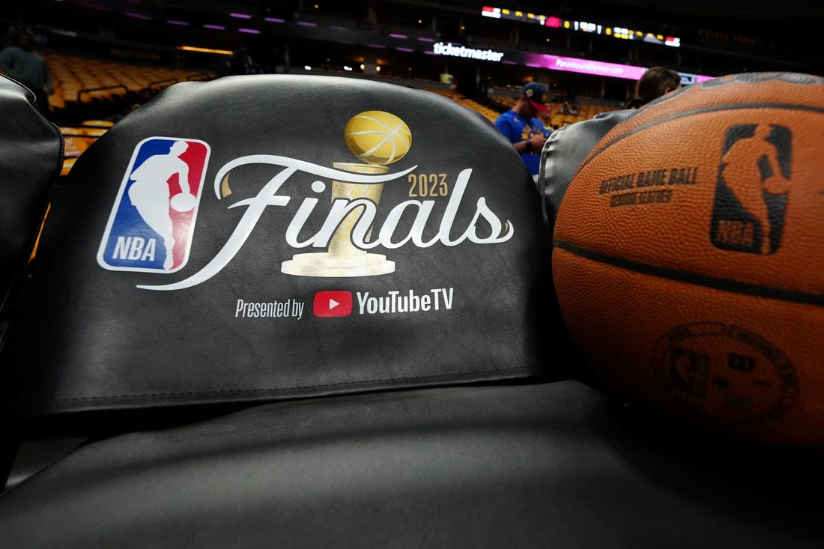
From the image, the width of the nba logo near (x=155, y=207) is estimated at 3.0 in.
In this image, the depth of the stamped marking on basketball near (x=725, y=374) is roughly 12.7 in.
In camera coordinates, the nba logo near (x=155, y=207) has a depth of 18.2 in.
